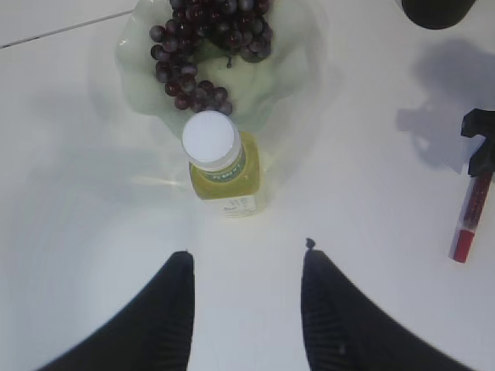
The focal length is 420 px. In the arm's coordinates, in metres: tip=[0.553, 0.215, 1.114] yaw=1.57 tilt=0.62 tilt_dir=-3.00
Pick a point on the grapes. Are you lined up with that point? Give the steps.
Grapes: pixel (209, 33)
Spot straight below the gripper: (274, 278)
Offset right in the image: about -0.067 m
Offset up in the image: about 0.269 m
Image right, in the arm's axes = (cos(yaw), sin(yaw)) = (cos(1.57), sin(1.57)) = (0.001, 1.000)
Image up, in the arm's axes = (-sin(yaw), cos(yaw)) = (-1.000, 0.001)
Move = offset right * image right + offset up * image up = -0.067 * (0.001, 1.000) + 0.269 * (-1.000, 0.001) = (-0.269, -0.067) m
Target = tip + move = (0.553, 0.215) + (-0.269, -0.067) = (0.284, 0.148) m
Distance to move = sqrt((-0.269)^2 + (-0.067)^2) = 0.277 m
Lined up (within 0.02 m)? 0.277 >= 0.02, so no
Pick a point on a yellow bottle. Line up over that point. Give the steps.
Yellow bottle: pixel (219, 164)
Spot straight below the gripper: (274, 278)
Offset right in the image: about -0.033 m
Offset up in the image: about 0.078 m
Image right, in the arm's axes = (cos(yaw), sin(yaw)) = (cos(1.57), sin(1.57)) = (0.001, 1.000)
Image up, in the arm's axes = (-sin(yaw), cos(yaw)) = (-1.000, 0.001)
Move = offset right * image right + offset up * image up = -0.033 * (0.001, 1.000) + 0.078 * (-1.000, 0.001) = (-0.078, -0.033) m
Target = tip + move = (0.553, 0.215) + (-0.078, -0.033) = (0.475, 0.182) m
Distance to move = sqrt((-0.078)^2 + (-0.033)^2) = 0.085 m
Lined up already (within 0.02 m)? 0.085 >= 0.02, so no
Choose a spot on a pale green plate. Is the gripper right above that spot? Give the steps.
Pale green plate: pixel (290, 58)
Spot straight below the gripper: (274, 278)
Offset right in the image: about 0.023 m
Offset up in the image: about 0.244 m
Image right, in the arm's axes = (cos(yaw), sin(yaw)) = (cos(1.57), sin(1.57)) = (0.001, 1.000)
Image up, in the arm's axes = (-sin(yaw), cos(yaw)) = (-1.000, 0.001)
Move = offset right * image right + offset up * image up = 0.023 * (0.001, 1.000) + 0.244 * (-1.000, 0.001) = (-0.244, 0.023) m
Target = tip + move = (0.553, 0.215) + (-0.244, 0.023) = (0.309, 0.238) m
Distance to move = sqrt((-0.244)^2 + 0.023^2) = 0.245 m
Lined up (within 0.02 m)? 0.245 >= 0.02, so no
